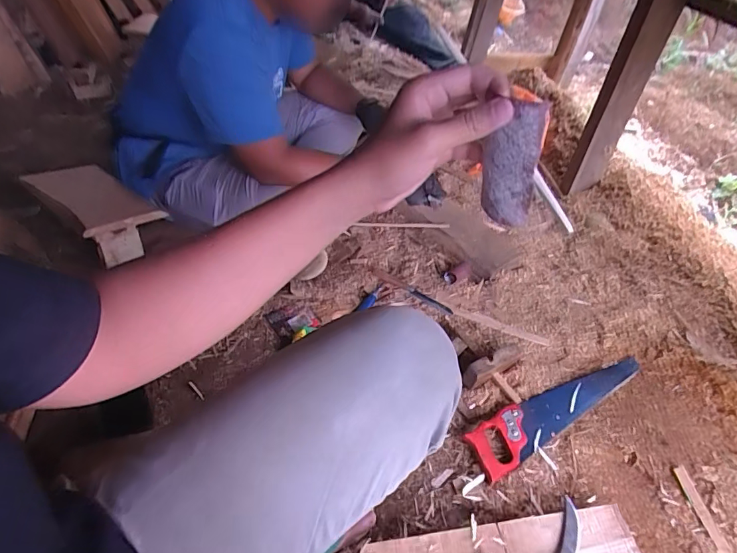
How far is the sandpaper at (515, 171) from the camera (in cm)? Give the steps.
Opposite edges: (521, 100), (499, 225)
Real size: about 9.5 cm
Size in pixels = sqrt((521 - 499)^2 + (225 - 100)^2) = 127 px
Focal length: about 440 px
Depth = focal length * real size / size in pixels = 440 * 9.5 / 127 = 32.9 cm
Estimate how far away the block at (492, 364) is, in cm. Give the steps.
Opposite edges: (463, 383), (520, 348)
Real size: about 13.6 cm
Size in pixels = sqrt((520 - 463)^2 + (383 - 348)^2) = 67 px
Depth = focal length * real size / size in pixels = 440 * 13.6 / 67 = 89.3 cm
